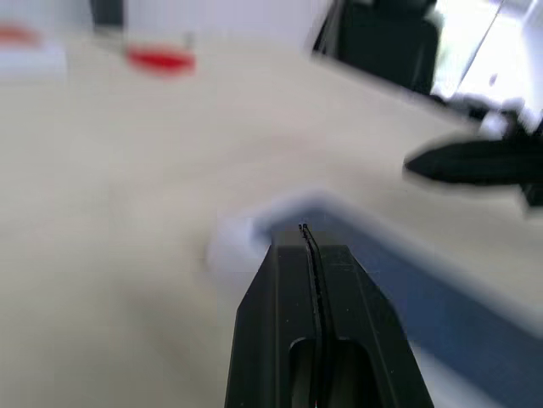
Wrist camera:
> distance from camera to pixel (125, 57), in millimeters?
451 mm.
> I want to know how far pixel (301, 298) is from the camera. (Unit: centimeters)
6.3 cm.
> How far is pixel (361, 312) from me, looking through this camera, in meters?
0.062 m.
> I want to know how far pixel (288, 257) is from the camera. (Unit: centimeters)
7.2 cm.
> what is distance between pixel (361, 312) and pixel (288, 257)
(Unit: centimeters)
1.9 cm.
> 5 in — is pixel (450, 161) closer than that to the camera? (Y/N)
N.
